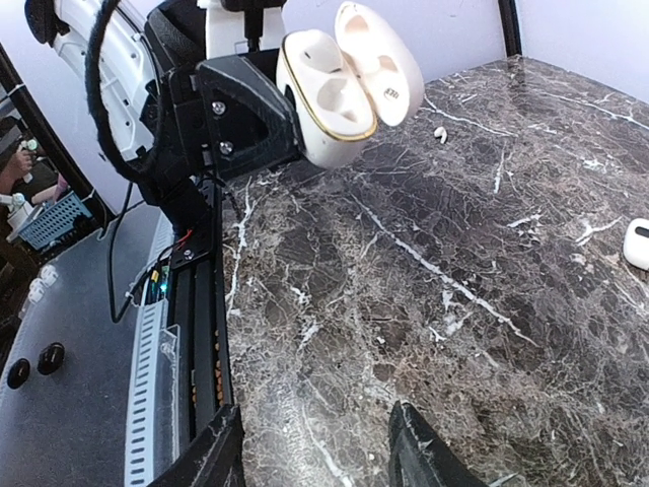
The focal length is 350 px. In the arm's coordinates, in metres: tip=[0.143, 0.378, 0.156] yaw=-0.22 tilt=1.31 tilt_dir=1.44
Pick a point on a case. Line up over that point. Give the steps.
Case: pixel (325, 102)
Where the gripper would land: (388, 485)
Offset right in the picture ≈ 0.023 m (measured in the arm's xy plane; from this camera angle, the point appears left of the landing spot)
Offset up in the picture ≈ 0.075 m
Picture right, in the arm's axes = (cos(yaw), sin(yaw)) = (cos(-0.22), sin(-0.22)) = (0.976, -0.218)
Picture up, in the arm's axes = (-sin(yaw), cos(yaw)) = (0.218, 0.976)
Move = offset right * picture right + offset up * picture up = 0.023 * (0.976, -0.218) + 0.075 * (0.218, 0.976) = (0.039, 0.068) m
Goal = tip + move = (0.143, 0.378) + (0.039, 0.068) = (0.182, 0.446) m
Distance to move = sqrt(0.039^2 + 0.068^2) = 0.078 m
Lined up before moving (within 0.02 m)? 0.078 >= 0.02, so no
